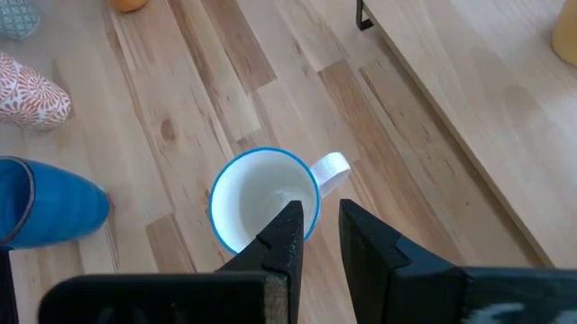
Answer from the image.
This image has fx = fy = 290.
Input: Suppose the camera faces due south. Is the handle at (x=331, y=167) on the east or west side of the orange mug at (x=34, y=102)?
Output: west
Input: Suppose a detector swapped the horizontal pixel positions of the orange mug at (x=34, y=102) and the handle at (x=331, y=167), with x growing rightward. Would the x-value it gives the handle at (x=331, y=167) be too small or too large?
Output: too small
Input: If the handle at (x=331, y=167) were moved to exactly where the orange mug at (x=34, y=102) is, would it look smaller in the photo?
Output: yes
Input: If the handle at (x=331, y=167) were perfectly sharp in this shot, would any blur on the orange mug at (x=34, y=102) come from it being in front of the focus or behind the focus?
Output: behind the focus
